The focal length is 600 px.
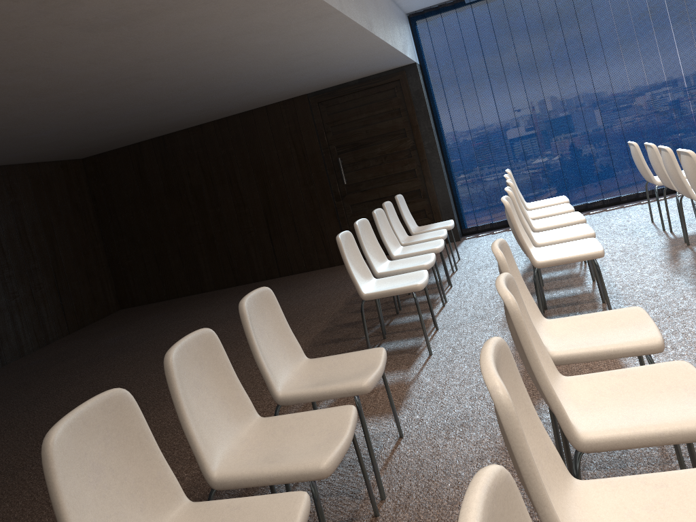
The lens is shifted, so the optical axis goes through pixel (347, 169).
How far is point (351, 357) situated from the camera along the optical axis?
2.87m

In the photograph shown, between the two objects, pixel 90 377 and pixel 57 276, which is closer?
pixel 90 377

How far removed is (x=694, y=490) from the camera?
135 centimetres

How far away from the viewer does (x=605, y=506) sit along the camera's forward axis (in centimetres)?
138

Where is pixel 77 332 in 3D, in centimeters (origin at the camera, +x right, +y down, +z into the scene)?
(-380, 229, 835)

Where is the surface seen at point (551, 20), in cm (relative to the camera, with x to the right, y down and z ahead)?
(263, -192, 768)

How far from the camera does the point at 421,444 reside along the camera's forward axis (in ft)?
9.28

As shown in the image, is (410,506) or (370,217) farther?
(370,217)

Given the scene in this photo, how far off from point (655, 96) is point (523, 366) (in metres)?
5.30

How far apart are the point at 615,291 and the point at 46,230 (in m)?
7.36

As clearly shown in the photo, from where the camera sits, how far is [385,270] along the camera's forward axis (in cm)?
486

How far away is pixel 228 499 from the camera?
1814 millimetres

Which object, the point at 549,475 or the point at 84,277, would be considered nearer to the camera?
the point at 549,475

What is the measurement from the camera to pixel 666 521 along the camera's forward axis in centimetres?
130

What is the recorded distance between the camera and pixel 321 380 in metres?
2.70

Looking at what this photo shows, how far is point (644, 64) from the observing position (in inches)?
292

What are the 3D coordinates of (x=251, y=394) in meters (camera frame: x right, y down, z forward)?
(-0.66, 1.55, 4.08)

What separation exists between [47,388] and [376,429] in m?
3.99

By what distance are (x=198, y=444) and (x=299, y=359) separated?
972 mm

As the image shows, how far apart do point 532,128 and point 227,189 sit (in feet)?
14.4

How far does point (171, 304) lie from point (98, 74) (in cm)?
514

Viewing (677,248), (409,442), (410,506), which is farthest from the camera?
(677,248)

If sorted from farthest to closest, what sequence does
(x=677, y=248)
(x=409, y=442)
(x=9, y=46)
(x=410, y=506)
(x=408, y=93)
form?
(x=408, y=93)
(x=677, y=248)
(x=9, y=46)
(x=409, y=442)
(x=410, y=506)
